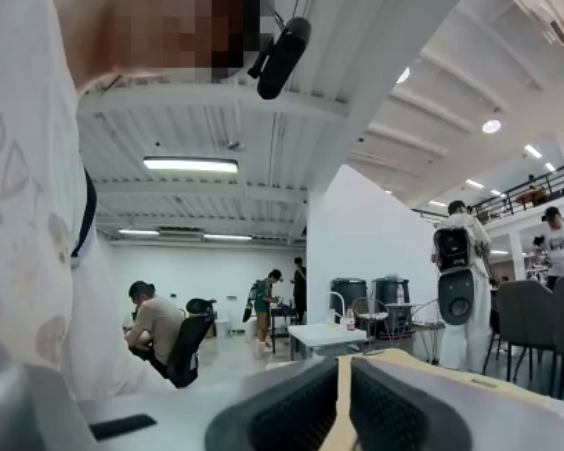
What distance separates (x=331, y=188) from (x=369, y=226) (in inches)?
40.72

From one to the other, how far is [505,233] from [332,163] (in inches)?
230.53

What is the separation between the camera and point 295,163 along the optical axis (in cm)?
309.0

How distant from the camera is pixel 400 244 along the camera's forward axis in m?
3.831

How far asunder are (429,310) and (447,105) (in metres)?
5.360

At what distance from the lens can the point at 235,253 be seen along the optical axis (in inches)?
222.47

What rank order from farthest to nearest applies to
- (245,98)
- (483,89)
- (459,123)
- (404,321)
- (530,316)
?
1. (459,123)
2. (483,89)
3. (404,321)
4. (245,98)
5. (530,316)

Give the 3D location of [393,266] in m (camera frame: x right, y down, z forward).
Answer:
(2.169, 0.784, 3.643)

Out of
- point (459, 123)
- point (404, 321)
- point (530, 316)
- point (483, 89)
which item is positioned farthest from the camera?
point (459, 123)

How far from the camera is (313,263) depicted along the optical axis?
3.192 metres

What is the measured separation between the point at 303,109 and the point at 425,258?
407.1 cm

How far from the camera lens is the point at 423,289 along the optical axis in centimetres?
369.2

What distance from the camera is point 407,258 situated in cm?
379.6

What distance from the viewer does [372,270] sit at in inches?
137.35

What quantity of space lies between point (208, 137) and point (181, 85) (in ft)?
2.706

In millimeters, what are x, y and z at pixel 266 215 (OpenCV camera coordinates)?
(-365, -238, 4915)

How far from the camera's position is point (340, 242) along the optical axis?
11.307 ft

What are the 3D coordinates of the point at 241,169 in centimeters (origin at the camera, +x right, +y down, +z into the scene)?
(-62.2, -83.7, 322.3)

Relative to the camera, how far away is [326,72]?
5.489 ft

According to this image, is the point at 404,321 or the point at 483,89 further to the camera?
the point at 483,89

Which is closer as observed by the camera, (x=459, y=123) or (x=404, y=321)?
(x=404, y=321)

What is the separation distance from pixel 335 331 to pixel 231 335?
4.433m
